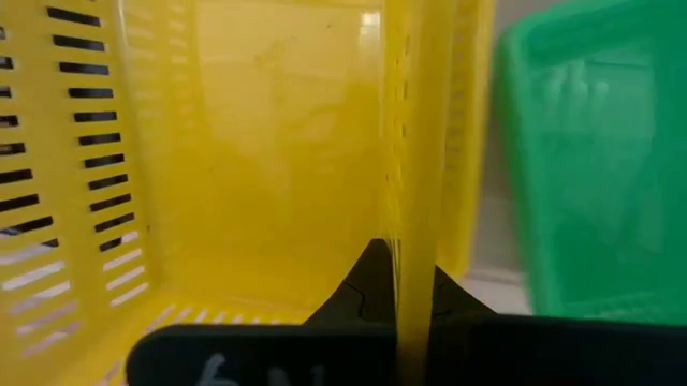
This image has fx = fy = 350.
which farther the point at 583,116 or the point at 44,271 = the point at 583,116
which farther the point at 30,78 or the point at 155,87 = the point at 155,87
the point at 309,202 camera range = 18.7 cm
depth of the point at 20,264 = 13.8 cm
